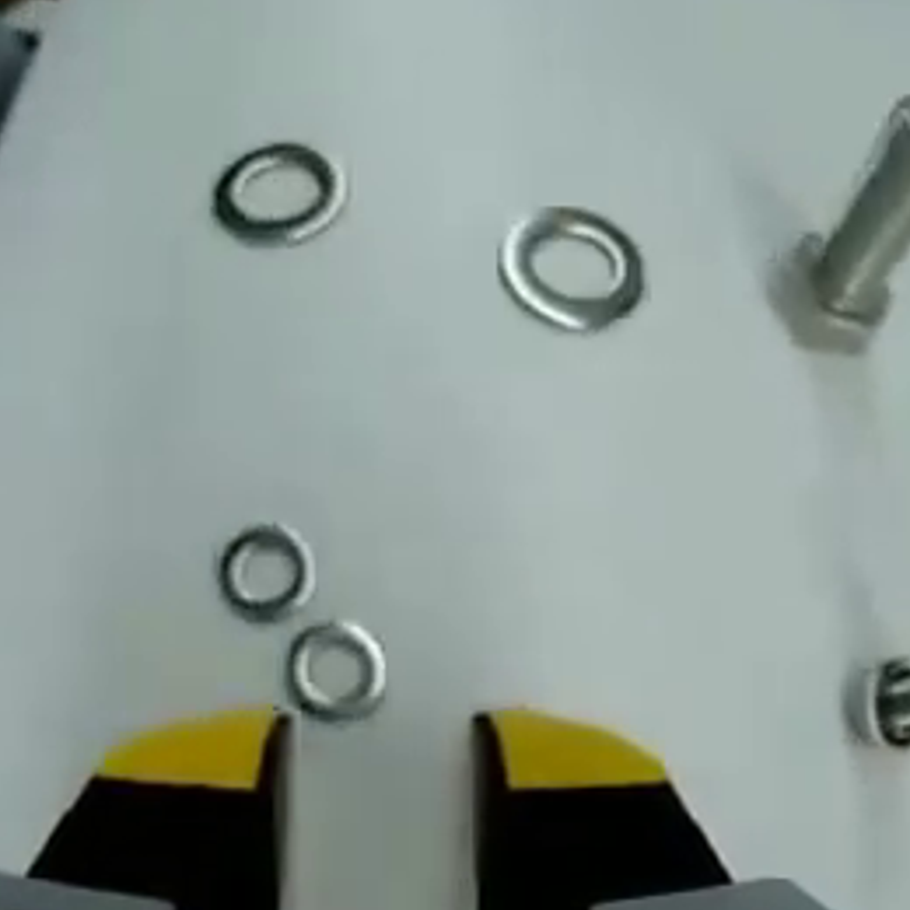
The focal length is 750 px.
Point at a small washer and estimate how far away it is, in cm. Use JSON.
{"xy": [323, 638], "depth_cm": 13.7}
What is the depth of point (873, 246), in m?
0.136
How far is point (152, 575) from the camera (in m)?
0.146
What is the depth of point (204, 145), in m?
0.207
